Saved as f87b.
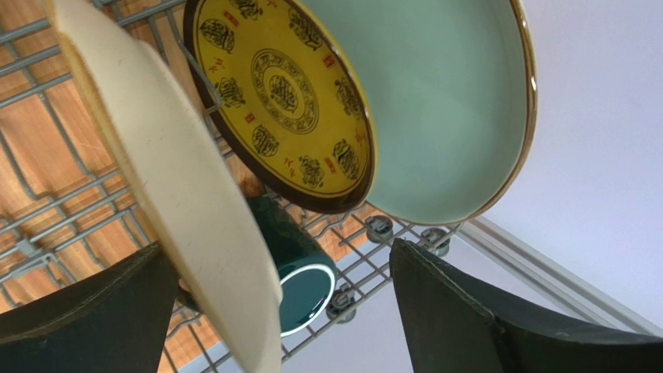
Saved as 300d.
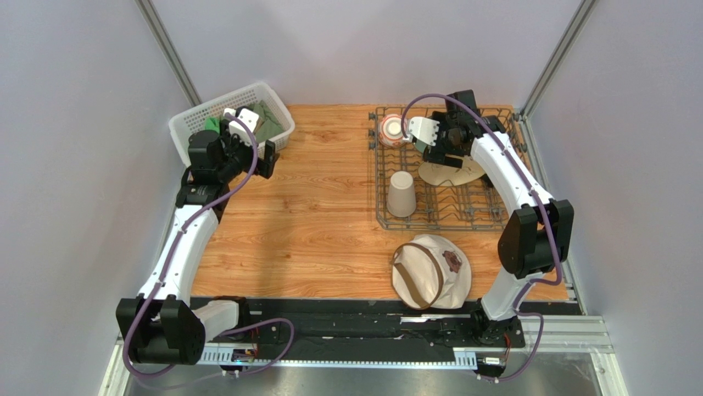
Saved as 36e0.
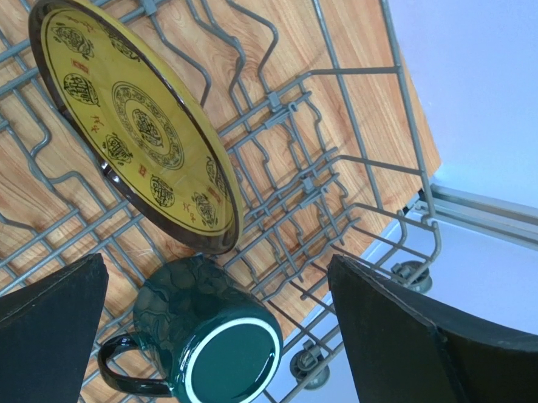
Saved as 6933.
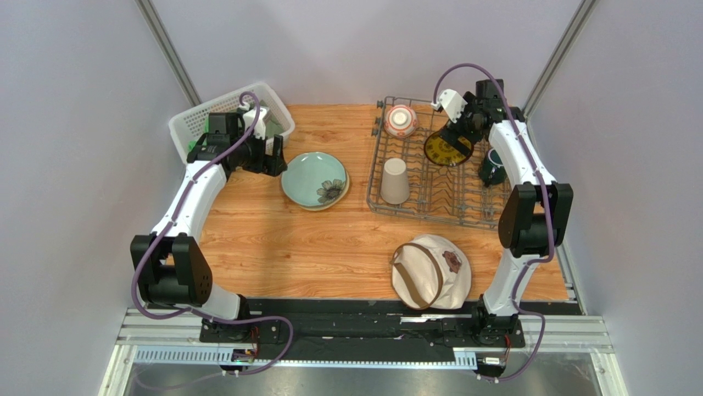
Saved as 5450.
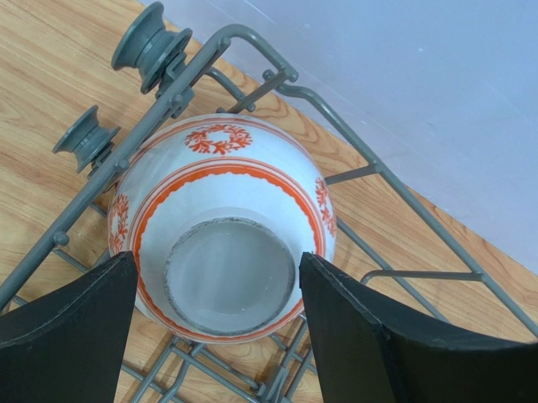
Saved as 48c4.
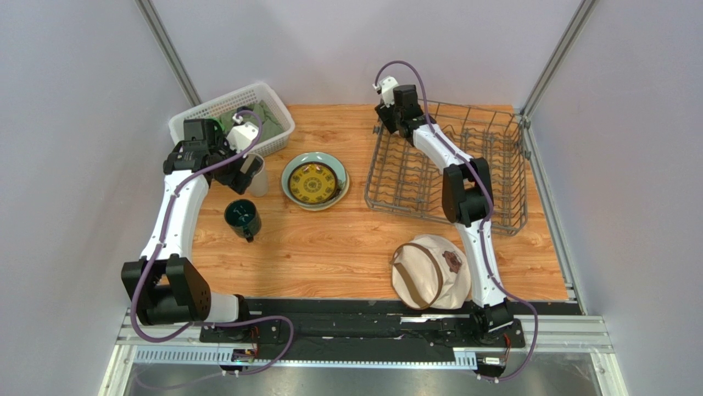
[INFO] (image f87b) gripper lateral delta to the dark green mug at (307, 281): right by 15 mm
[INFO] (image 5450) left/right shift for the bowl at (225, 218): right by 2 mm
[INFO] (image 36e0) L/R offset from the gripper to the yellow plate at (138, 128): left by 45 mm
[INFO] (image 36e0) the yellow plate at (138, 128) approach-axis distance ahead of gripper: 95 mm
